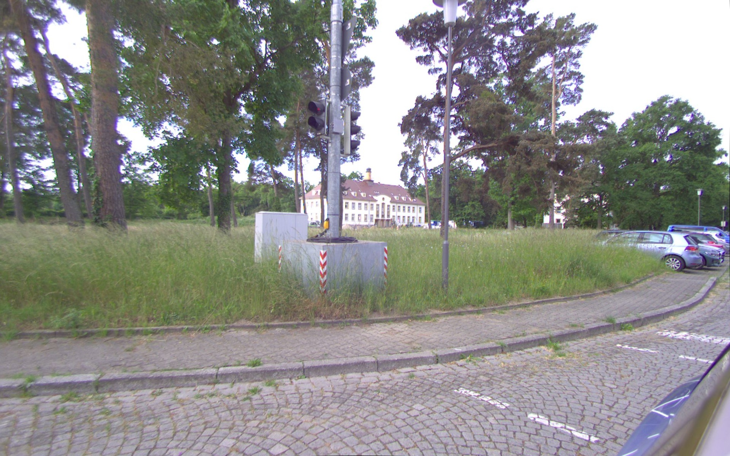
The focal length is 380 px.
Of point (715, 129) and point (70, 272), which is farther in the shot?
point (715, 129)

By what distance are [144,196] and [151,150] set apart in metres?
3.16

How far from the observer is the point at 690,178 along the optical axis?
76290 mm

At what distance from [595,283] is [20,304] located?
1035 centimetres

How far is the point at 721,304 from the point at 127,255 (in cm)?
1163

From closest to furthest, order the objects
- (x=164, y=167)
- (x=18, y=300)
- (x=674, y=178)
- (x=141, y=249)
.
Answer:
(x=18, y=300) < (x=141, y=249) < (x=164, y=167) < (x=674, y=178)

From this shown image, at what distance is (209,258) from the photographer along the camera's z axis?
603cm

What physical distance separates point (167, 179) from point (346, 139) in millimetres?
12888

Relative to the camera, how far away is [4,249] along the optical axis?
585 cm

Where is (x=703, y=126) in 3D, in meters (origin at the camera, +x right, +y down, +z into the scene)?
(61.57, -16.75, 67.64)

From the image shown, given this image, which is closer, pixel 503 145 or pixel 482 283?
pixel 482 283

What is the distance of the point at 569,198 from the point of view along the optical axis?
60.3 m

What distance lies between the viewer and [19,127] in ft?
121

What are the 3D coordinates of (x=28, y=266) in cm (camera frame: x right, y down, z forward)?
(-462, 57, 525)

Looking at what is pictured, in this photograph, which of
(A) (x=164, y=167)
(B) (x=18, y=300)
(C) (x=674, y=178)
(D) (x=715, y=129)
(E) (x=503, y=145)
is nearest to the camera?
(B) (x=18, y=300)

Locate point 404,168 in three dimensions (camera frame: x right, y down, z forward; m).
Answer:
(8.33, -9.85, 70.35)

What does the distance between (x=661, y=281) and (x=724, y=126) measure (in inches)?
3231

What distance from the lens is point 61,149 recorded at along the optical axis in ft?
42.3

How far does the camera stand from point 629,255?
1133 centimetres

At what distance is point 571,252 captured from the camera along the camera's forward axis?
8969 mm

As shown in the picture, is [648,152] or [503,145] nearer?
[503,145]

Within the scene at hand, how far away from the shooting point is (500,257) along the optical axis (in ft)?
28.5

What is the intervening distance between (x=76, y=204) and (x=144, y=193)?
4.70m
